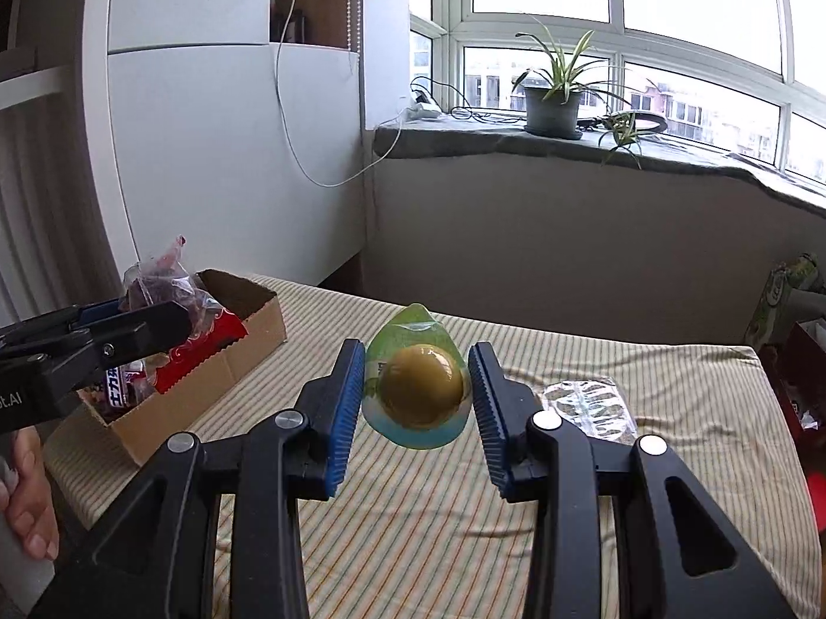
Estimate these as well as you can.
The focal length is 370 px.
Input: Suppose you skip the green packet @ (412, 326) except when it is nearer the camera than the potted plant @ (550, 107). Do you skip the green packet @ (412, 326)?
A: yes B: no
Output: B
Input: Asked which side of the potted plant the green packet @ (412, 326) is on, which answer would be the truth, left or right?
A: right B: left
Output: B
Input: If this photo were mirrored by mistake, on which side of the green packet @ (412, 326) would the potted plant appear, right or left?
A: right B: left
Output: B
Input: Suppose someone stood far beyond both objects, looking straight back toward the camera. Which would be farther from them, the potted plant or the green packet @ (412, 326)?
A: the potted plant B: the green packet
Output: B
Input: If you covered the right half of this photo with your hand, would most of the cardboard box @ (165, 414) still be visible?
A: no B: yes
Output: B
